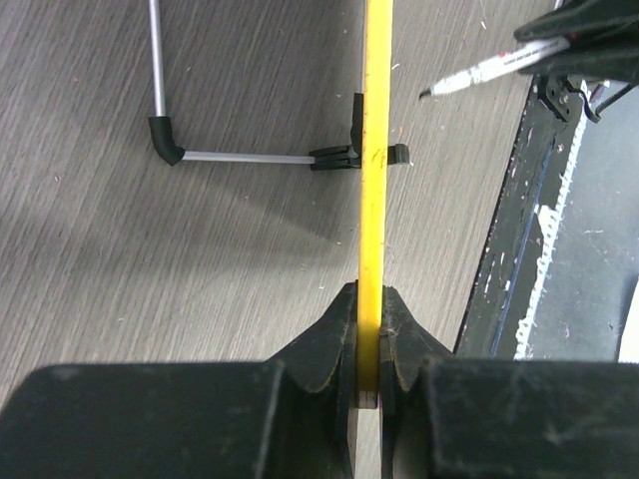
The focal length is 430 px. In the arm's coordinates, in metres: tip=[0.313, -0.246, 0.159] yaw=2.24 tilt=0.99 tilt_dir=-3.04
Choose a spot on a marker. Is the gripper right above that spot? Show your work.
Marker: pixel (505, 64)
Going straight down, the gripper lands at: (218, 255)
Offset right in the image ≈ 0.108 m
Offset up in the image ≈ 0.103 m
Image right, in the arm's axes = (cos(yaw), sin(yaw)) = (cos(2.24), sin(2.24)) = (-0.620, 0.784)
Image up, in the arm's axes = (-sin(yaw), cos(yaw)) = (-0.784, -0.620)
Move = offset right × image right + offset up × image up = 0.108 × (-0.620, 0.784) + 0.103 × (-0.784, -0.620) = (-0.148, 0.021) m
Goal = tip + move = (0.313, -0.246) + (-0.148, 0.021) = (0.165, -0.225) m
Distance to move = √((-0.148)² + 0.021²) = 0.149 m
Lined up (within 0.02 m)? 0.149 ≥ 0.02, so no
